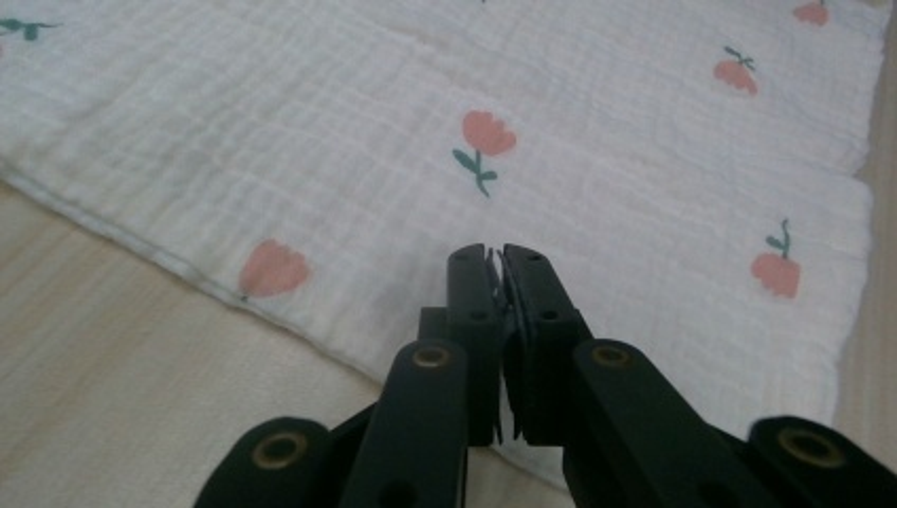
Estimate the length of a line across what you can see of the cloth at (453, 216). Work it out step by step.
Real span ≈ 24.2 cm
Edges: (68, 216), (868, 216)
Span in the image = 868 - 68 = 800 px
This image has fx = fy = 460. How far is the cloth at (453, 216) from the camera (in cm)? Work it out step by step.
Depth = focal length · real span / span in the image = 460 · 24.2 / 800 = 13.9 cm
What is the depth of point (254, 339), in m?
0.103
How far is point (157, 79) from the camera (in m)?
0.127
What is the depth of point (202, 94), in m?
0.128
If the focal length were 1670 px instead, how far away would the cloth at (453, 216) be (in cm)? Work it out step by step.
Depth = focal length · real span / span in the image = 1670 · 24.2 / 800 = 50.5 cm
